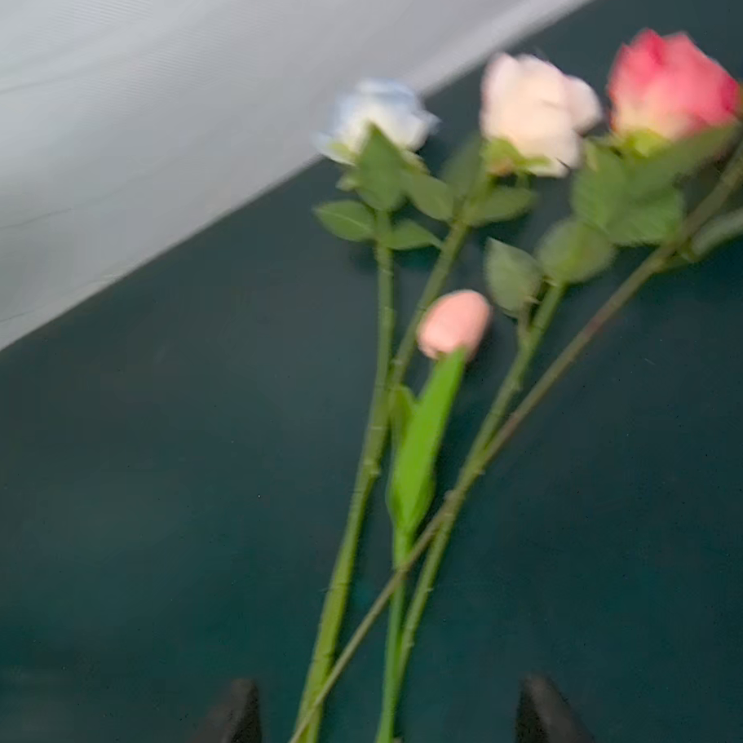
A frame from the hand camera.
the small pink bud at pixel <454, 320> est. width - 3.8 cm.
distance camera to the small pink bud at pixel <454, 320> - 34.3 cm.
